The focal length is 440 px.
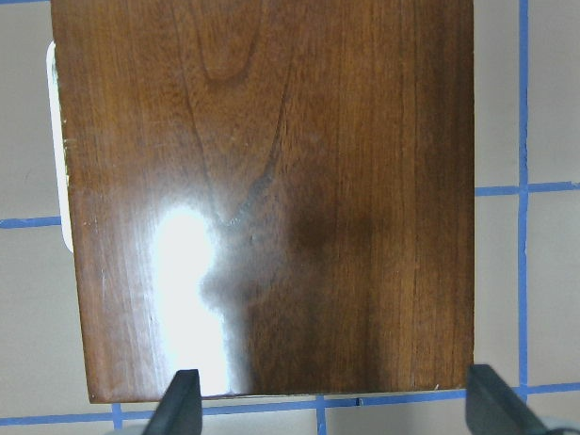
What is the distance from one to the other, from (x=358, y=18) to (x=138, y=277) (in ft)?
0.716

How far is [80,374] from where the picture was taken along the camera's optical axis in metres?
0.519

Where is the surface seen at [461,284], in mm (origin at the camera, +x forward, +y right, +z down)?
(287, 114, 45)

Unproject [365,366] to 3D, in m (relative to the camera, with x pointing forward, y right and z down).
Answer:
(0.293, 0.051, 0.101)

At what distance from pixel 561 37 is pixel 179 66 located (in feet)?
1.422

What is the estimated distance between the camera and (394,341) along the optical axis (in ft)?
0.957

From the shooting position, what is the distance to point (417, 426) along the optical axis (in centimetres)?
52.4

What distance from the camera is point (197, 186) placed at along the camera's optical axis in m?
0.284

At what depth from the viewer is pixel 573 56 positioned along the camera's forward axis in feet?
1.565

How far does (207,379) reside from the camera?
0.296 m

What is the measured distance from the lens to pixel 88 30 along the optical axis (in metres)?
0.276

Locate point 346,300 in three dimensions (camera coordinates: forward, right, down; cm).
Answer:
(28.9, 3.7, 5.6)

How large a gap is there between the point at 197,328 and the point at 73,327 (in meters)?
0.296

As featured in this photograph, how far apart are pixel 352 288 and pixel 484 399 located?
159 mm

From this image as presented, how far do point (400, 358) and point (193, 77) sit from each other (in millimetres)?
229

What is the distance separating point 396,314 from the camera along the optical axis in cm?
29.0

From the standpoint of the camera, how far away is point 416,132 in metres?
0.278

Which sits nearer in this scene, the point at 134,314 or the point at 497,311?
the point at 134,314

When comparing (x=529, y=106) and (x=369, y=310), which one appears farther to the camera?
(x=529, y=106)

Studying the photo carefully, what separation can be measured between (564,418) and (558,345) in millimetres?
95
